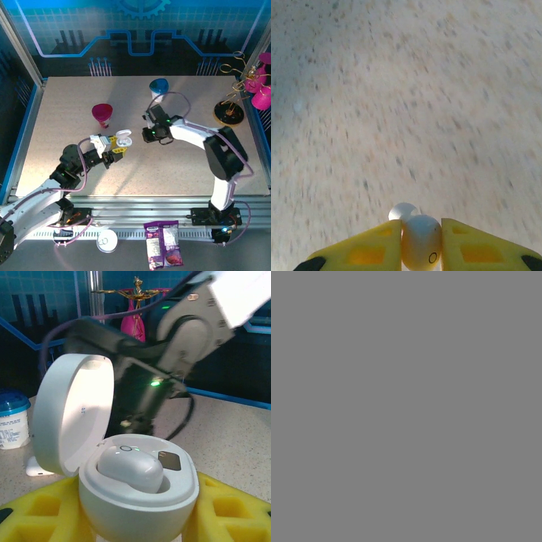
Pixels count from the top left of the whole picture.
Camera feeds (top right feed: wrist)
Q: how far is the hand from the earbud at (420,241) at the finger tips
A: 1.0 cm
